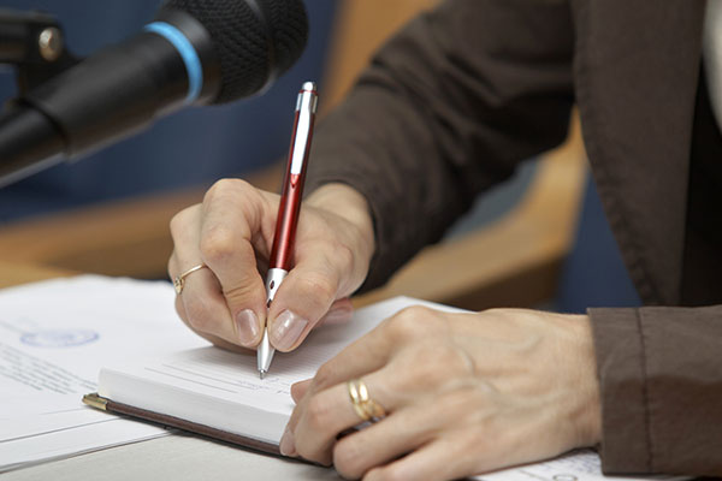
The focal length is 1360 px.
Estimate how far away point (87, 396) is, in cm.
57.7
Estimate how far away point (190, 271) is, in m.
0.614
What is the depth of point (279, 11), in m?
0.631
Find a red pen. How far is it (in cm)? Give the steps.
Location: (289, 209)
Edges: (260, 375), (311, 82)
Size in pixels = √((311 - 260)² + (375 - 82)²) = 297 px
True size ≈ 13.5 cm
Distance from the camera = focal length · true size / size in pixels = 1360 · 13.5 / 297 = 61.8 cm
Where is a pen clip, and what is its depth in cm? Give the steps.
Location: (303, 126)
Edges: (295, 174), (311, 82)
Size in pixels = √((311 - 295)² + (174 - 82)²) = 93 px
True size ≈ 4.3 cm
Distance from the camera = focal length · true size / size in pixels = 1360 · 4.3 / 93 = 62.9 cm
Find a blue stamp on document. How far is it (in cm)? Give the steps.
Location: (59, 338)
Edges: (21, 339), (99, 336)
Size in pixels = √((99 - 21)² + (339 - 336)²) = 78 px
True size ≈ 3.8 cm
Distance from the camera = focal length · true size / size in pixels = 1360 · 3.8 / 78 = 66.3 cm
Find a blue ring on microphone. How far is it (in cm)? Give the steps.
Location: (184, 55)
Edges: (163, 22), (200, 93)
Size in pixels = √((200 - 163)² + (93 - 22)²) = 80 px
True size ≈ 3.6 cm
Distance from the camera = focal length · true size / size in pixels = 1360 · 3.6 / 80 = 61.2 cm
